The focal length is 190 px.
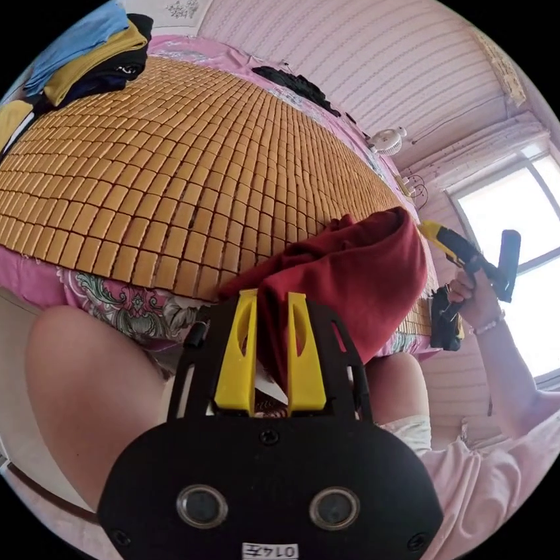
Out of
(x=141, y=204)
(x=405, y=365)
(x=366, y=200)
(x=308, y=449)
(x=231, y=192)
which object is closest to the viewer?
(x=308, y=449)

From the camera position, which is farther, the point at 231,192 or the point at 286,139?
the point at 286,139

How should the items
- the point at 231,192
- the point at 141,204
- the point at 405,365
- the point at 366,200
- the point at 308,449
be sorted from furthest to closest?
the point at 366,200
the point at 405,365
the point at 231,192
the point at 141,204
the point at 308,449

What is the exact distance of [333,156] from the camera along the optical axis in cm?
61.6

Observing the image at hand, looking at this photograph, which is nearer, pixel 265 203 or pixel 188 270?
pixel 188 270

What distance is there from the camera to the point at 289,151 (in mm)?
446

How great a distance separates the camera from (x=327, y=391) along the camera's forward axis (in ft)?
0.204

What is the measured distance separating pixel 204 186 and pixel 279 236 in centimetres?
15.3

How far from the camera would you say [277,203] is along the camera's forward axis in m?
0.350

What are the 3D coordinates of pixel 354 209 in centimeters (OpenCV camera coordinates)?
(24.1, -22.9, 55.7)

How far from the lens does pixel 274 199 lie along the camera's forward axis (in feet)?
1.146

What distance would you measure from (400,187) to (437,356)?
158.3 centimetres

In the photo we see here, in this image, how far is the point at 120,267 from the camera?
6.60 inches

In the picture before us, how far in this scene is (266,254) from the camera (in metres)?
0.298

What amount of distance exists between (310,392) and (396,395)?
0.464 metres

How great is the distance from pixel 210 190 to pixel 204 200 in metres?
0.025

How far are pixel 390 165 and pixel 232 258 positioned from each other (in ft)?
6.182

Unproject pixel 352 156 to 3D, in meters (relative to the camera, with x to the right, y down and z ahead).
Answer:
(0.358, -0.611, 0.772)

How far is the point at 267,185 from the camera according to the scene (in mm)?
347

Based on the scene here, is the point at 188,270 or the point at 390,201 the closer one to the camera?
the point at 188,270

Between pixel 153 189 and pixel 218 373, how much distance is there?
27.2cm

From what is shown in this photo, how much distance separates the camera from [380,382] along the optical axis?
0.418 metres

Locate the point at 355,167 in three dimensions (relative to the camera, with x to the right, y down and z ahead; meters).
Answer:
(0.342, -0.507, 0.720)
